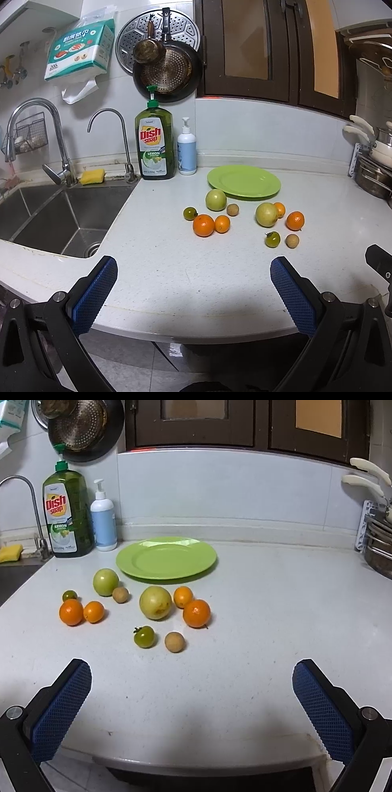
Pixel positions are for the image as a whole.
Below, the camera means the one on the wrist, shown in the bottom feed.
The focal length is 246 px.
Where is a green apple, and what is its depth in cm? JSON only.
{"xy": [105, 581], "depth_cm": 41.1}
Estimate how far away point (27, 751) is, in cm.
4.8
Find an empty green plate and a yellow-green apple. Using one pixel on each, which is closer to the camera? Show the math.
Empty green plate: at (166, 557), depth ≈ 56.0 cm
Yellow-green apple: at (155, 602), depth ≈ 35.0 cm
Comparison: 35.0 < 56.0
Answer: yellow-green apple
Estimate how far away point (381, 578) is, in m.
0.497
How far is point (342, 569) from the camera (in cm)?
53.3
